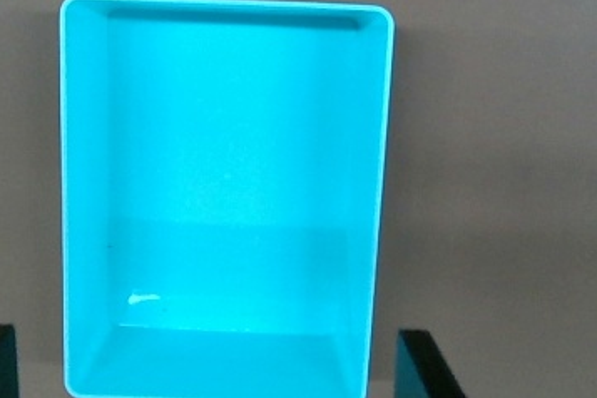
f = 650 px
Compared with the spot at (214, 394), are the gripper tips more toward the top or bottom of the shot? top
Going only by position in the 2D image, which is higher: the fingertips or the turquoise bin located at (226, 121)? the turquoise bin located at (226, 121)
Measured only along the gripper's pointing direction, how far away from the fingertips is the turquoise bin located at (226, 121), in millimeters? about 398mm
